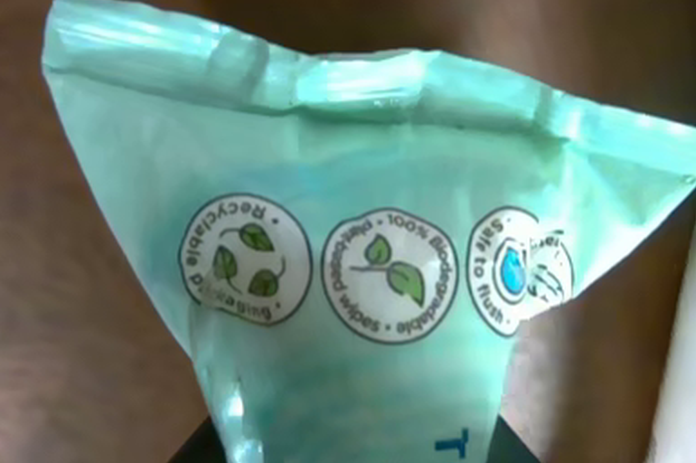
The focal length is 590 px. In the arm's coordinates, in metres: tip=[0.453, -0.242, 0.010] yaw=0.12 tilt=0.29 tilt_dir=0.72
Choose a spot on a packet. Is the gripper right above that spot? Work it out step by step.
Packet: at (357, 236)
Where the gripper would land: (330, 349)
Error right in the picture ≈ -0.004 m
Error up in the picture ≈ 0.036 m
Picture right, in the arm's axes = (cos(yaw), sin(yaw)) = (cos(0.12), sin(0.12)) = (0.993, 0.120)
Picture up, in the arm's axes = (-sin(yaw), cos(yaw)) = (-0.120, 0.993)
Move = error right × picture right + error up × picture up = -0.004 × (0.993, 0.120) + 0.036 × (-0.120, 0.993) = (-0.008, 0.035) m
New position = tip + move = (0.453, -0.242) + (-0.008, 0.035) = (0.445, -0.207) m
Length of the move = √((-0.008)² + 0.035²) = 0.036 m
Lined up (within 0.02 m)? 0.036 ≥ 0.02, so no
